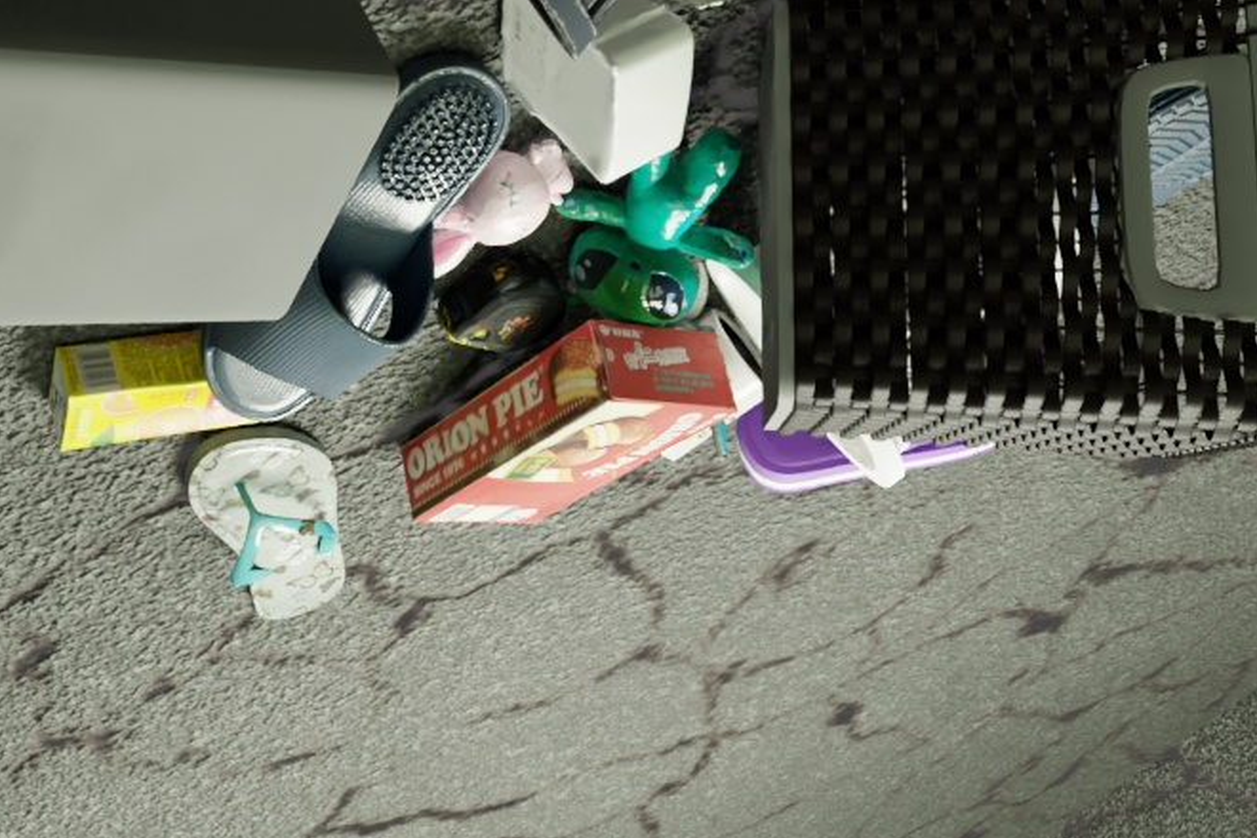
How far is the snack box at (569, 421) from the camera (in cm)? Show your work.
Endpoints: (408, 498), (719, 343)
Physical span: about 23.9 cm
Apparent span = sqrt((719 - 408)^2 + (498 - 343)^2) = 347 px
Focal length: about 1750 px
Depth = focal length * physical span / apparent span = 1750 * 23.9 / 347 = 120.5 cm
